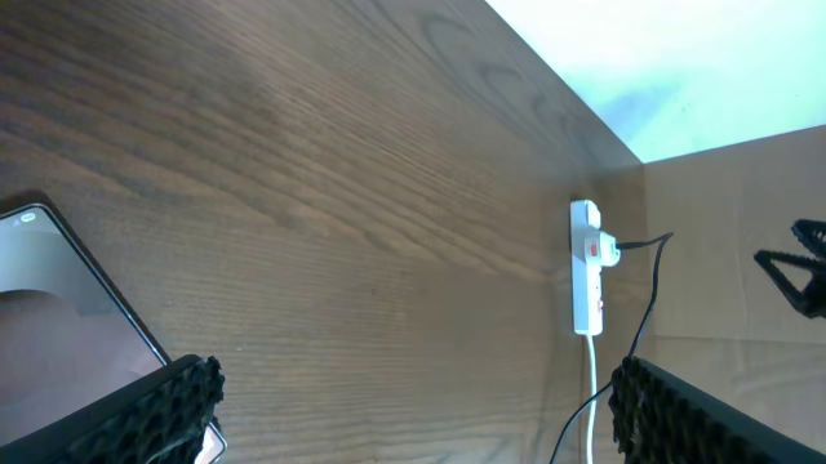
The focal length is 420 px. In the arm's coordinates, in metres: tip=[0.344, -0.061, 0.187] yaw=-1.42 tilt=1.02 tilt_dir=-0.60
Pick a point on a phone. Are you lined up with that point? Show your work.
Phone: pixel (79, 346)
Where the gripper would land if it went straight down: (151, 346)
Gap right in the picture ≈ -0.030 m
Gap up in the picture ≈ 0.001 m
Picture right, in the arm's axes = (cos(yaw), sin(yaw)) = (cos(-1.42), sin(-1.42)) = (0.150, -0.989)
Picture up, in the arm's axes = (-sin(yaw), cos(yaw)) = (0.989, 0.150)
Move = gap right * picture right + gap up * picture up = -0.030 * (0.150, -0.989) + 0.001 * (0.989, 0.150) = (-0.004, 0.030) m
Target = tip + move = (0.344, -0.061) + (-0.004, 0.030) = (0.340, -0.031) m
Length of the move = sqrt((-0.004)^2 + 0.030^2) = 0.030 m
Lined up (within 0.02 m)? 0.030 >= 0.02, so no
